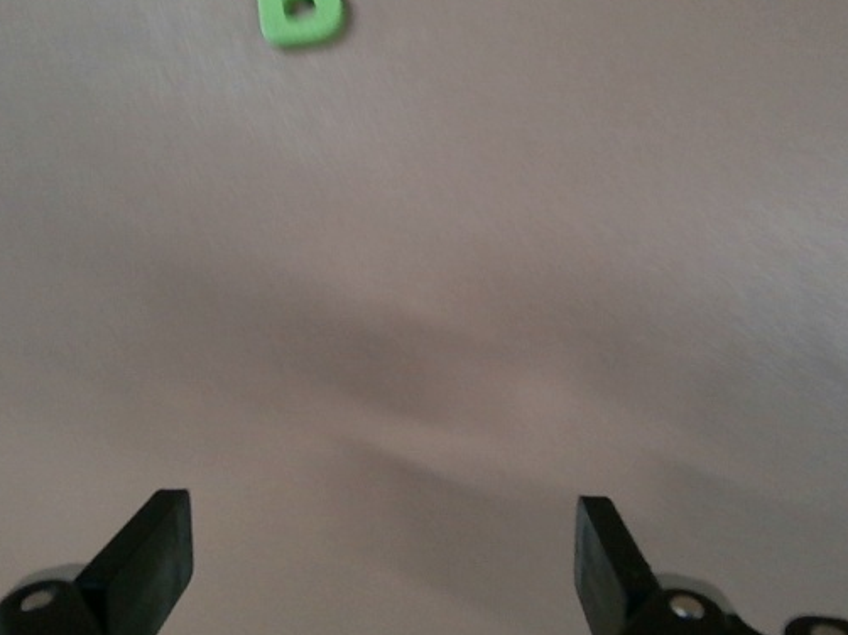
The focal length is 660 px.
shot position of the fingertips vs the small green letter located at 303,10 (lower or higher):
lower
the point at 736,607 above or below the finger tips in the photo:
below
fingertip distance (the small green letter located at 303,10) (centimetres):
15.0
